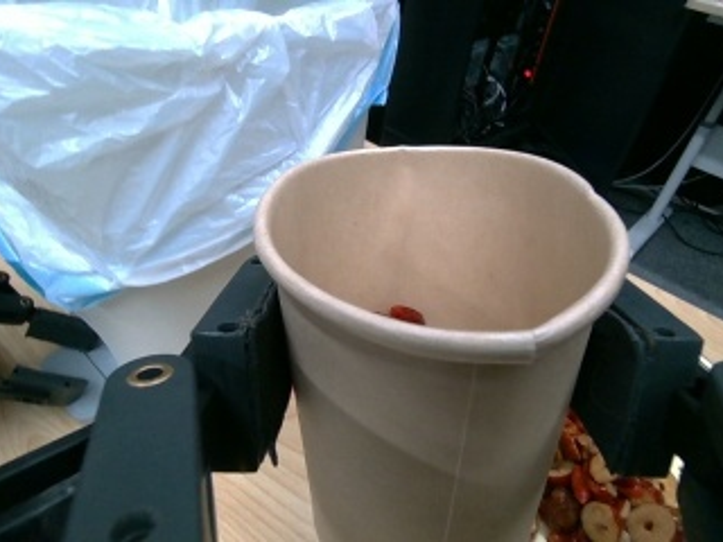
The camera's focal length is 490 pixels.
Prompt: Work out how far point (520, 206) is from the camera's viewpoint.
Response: About 4.1 in from the camera.

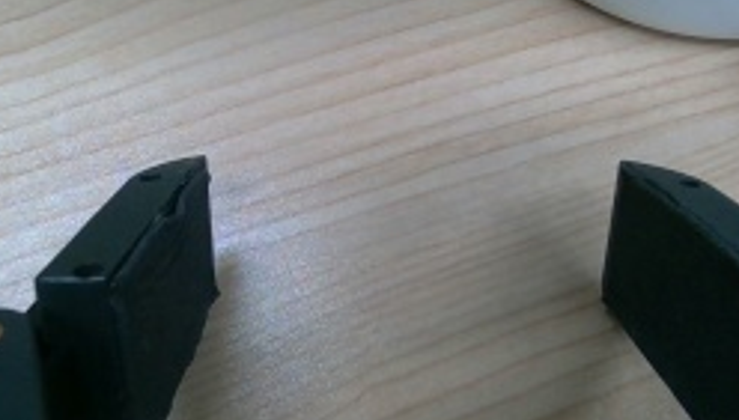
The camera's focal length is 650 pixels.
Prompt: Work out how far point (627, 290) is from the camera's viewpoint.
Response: About 3.6 in from the camera.

